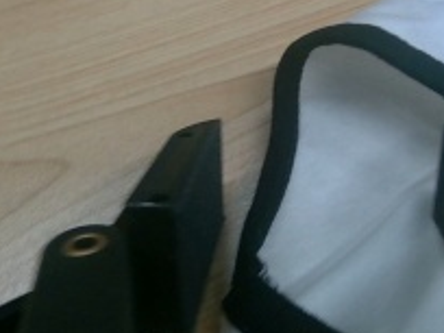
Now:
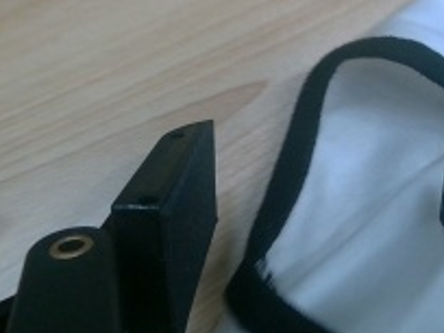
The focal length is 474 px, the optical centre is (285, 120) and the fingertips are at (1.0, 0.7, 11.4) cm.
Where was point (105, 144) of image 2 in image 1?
[166, 103]
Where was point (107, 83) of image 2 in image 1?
[172, 48]
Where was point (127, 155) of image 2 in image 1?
[186, 115]
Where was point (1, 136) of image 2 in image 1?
[69, 86]
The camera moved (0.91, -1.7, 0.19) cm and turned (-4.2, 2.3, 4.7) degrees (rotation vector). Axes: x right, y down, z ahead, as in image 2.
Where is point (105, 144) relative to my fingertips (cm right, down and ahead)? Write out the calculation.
Same point in image 1: (166, 103)
Lens distortion: small
Corrected for the turn = (166, 103) rotated by (4.2, -2.3, -4.7) degrees = (143, 78)
Disparity in y = 78 - 144 = -66 px
Pixels from centre = 78 - 120 = -42 px
Depth = (focal length * move down - pixels from centre * move ahead) / disparity = (474 * (-1.7) - (-42) * 0.19) / (-66) = (-805.8 - (-7.98)) / (-66) = -797.82 / (-66) = 12.1 cm
Right of the camera = (x - centre x) * depth / focal length = (105 - 285) * 12.1 / 474 = -4.6 cm
Down from the camera = (y - centre y) * depth / focal length = (144 - 120) * 12.1 / 474 = 0.6 cm
Offset = (right, down, depth) - fingertips = (-4.6, 0.6, 12.1) - (1.0, 0.7, 11.4) = (-5.6, -0.1, 0.7) cm
Between the fingers? no
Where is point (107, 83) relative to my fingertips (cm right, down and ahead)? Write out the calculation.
Same point in image 1: (172, 48)
Lens distortion: small
Corrected for the turn = (172, 48) rotated by (4.2, -2.3, -4.7) degrees = (143, 22)
Disparity in y = 22 - 83 = -61 px
Pixels from centre = 22 - 120 = -98 px
Depth = (focal length * move down - pixels from centre * move ahead) / disparity = (474 * (-1.7) - (-98) * 0.19) / (-61) = (-805.8 - (-18.62)) / (-61) = -787.18 / (-61) = 12.9 cm
Right of the camera = (x - centre x) * depth / focal length = (107 - 285) * 12.9 / 474 = -4.8 cm
Down from the camera = (y - centre y) * depth / focal length = (83 - 120) * 12.9 / 474 = -1.0 cm
Offset = (right, down, depth) - fingertips = (-4.8, -1.0, 12.9) - (1.0, 0.7, 11.4) = (-5.8, -1.7, 1.5) cm
Between the fingers? no
